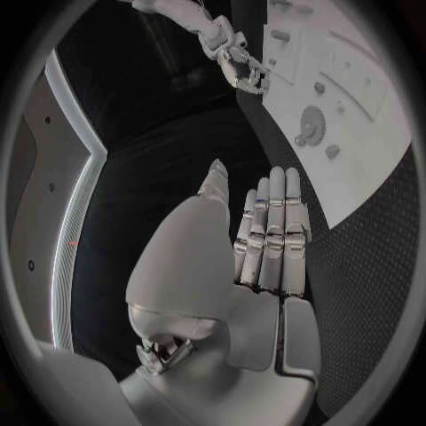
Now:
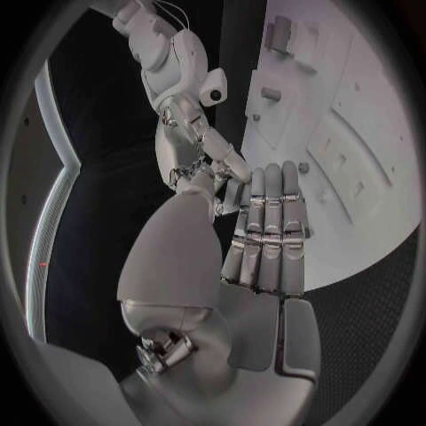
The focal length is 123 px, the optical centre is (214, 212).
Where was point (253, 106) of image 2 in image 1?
[268, 55]
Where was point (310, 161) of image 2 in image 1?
[323, 80]
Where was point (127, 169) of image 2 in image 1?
[153, 147]
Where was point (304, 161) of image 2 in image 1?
[319, 81]
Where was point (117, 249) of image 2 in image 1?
[146, 218]
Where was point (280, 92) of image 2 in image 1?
[288, 34]
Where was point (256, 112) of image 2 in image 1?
[272, 57]
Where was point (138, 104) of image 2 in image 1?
[158, 86]
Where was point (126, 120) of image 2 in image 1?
[148, 103]
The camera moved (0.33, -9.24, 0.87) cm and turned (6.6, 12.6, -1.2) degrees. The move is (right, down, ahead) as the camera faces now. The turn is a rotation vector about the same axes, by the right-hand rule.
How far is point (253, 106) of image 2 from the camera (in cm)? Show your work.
Same point in image 1: (268, 55)
Lens distortion: too large to triangulate
Estimated depth ≈ 25.4 cm
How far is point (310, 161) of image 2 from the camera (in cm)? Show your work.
Same point in image 1: (323, 80)
Lens distortion: too large to triangulate
Estimated depth ≈ 15.4 cm
